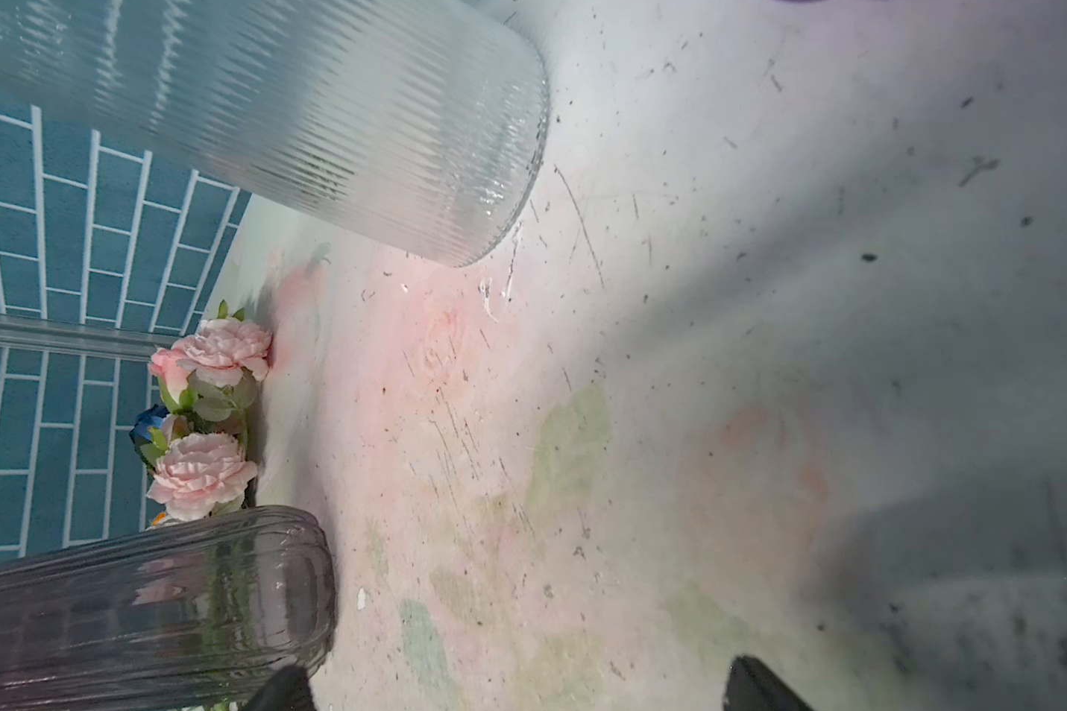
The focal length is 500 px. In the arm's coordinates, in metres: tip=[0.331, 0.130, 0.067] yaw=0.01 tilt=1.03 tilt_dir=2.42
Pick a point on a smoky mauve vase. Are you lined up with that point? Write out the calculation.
Smoky mauve vase: pixel (54, 620)
Spot straight below the gripper: (680, 625)
Offset right in the picture ~ -0.257 m
Offset up in the picture ~ -0.031 m
Picture right, in the arm's axes = (cos(yaw), sin(yaw)) = (cos(0.01), sin(0.01)) = (1.000, 0.010)
Picture up, in the arm's axes = (-sin(yaw), cos(yaw)) = (-0.010, 1.000)
Move = offset right * picture right + offset up * picture up = -0.257 * (1.000, 0.010) + (-0.031) * (-0.010, 1.000) = (-0.257, -0.034) m
Target = tip + move = (0.331, 0.130) + (-0.257, -0.034) = (0.074, 0.096) m
Distance to move = sqrt((-0.257)**2 + (-0.034)**2) = 0.259 m
Lined up (within 0.02 m)? 0.259 >= 0.02, so no
